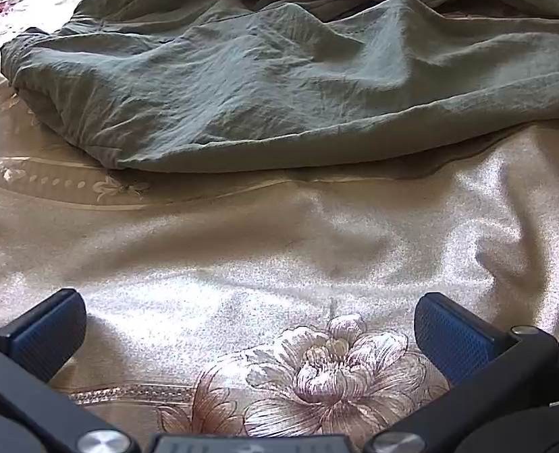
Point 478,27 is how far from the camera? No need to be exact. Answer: Depth: 34 centimetres.
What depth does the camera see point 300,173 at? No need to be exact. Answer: Depth: 26 centimetres.
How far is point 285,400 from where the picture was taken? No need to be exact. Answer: 15 centimetres from the camera.
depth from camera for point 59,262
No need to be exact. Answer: The depth is 26 centimetres.
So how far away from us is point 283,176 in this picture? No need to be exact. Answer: It's 26 centimetres away.
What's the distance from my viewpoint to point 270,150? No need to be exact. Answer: About 26 centimetres from the camera.
